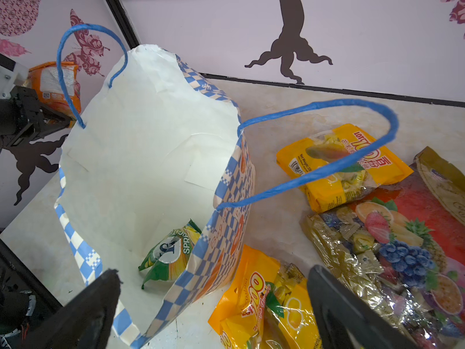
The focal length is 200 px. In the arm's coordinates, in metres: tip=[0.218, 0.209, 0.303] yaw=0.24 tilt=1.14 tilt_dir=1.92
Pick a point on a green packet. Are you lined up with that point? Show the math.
Green packet: at (173, 256)
Where the gripper would land if lowered straight down: (249, 310)
Error right in the image ≈ -0.100 m
Error up in the image ≈ 0.059 m
Image right, in the arm's axes = (cos(yaw), sin(yaw)) = (cos(0.24), sin(0.24)) = (0.971, 0.238)
Image up, in the arm's axes = (-sin(yaw), cos(yaw)) = (-0.238, 0.971)
Move = error right × image right + error up × image up = -0.100 × (0.971, 0.238) + 0.059 × (-0.238, 0.971) = (-0.111, 0.033) m
Goal = tip + move = (0.218, 0.209) + (-0.111, 0.033) = (0.107, 0.242) m
Length of the move = √((-0.111)² + 0.033²) = 0.116 m
Lined up (within 0.02 m)? 0.116 ≥ 0.02, so no
